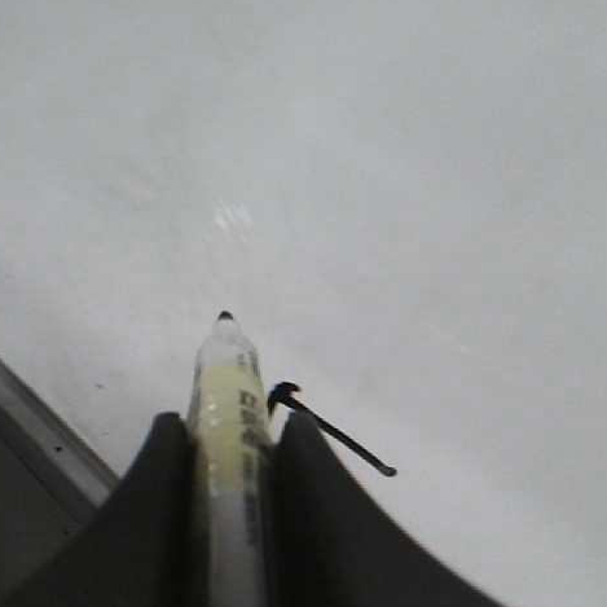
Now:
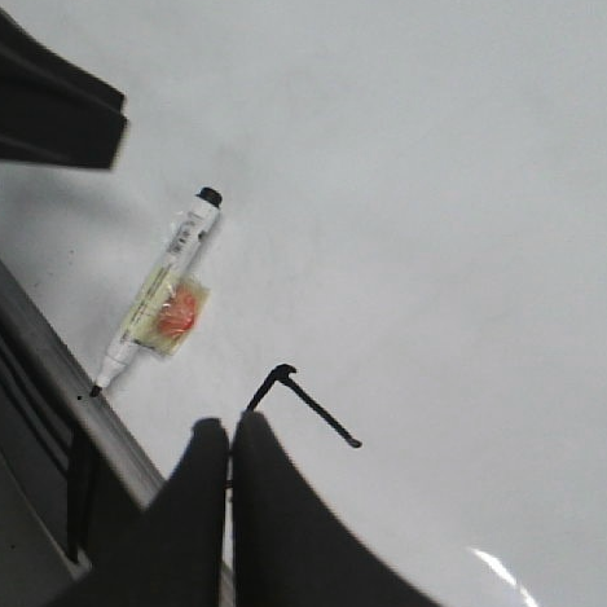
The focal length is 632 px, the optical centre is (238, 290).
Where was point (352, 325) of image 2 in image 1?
[356, 323]
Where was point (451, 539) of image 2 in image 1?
[521, 574]
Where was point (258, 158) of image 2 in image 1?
[203, 127]
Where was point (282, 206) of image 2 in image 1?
[244, 184]
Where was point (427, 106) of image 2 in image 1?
[404, 21]
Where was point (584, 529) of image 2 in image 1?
out of view
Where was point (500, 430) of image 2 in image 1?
[564, 435]
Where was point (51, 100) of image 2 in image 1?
moved
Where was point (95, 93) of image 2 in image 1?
moved
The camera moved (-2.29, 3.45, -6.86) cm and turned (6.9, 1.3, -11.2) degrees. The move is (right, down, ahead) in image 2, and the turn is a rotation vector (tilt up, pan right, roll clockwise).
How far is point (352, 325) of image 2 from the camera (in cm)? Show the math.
In image 1: (356, 323)
Lens distortion: small
Corrected for the turn = (356, 323) rotated by (-6.9, -1.3, 11.2) degrees = (327, 421)
Parallax in y = 421 - 325 = 96 px
Pixels from centre = 421 - 290 = 131 px
Depth = (focal length × move down - pixels from centre × move ahead) / parallax = (632 × 3.45 - 131 × (-6.86)) / 96 = (2180.4 - (-898.66)) / 96 = 3079.06 / 96 = 32.1 cm
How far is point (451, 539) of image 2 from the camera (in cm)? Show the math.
In image 1: (521, 574)
Lens distortion: small
Corrected for the turn = (521, 574) rotated by (-6.9, -1.3, 11.2) degrees = (452, 720)
Parallax in y = 720 - 539 = 181 px
Pixels from centre = 720 - 290 = 430 px
Depth = (focal length × move down - pixels from centre × move ahead) / parallax = (632 × 3.45 - 430 × (-6.86)) / 181 = (2180.4 - (-2949.8)) / 181 = 5130.2 / 181 = 28.3 cm
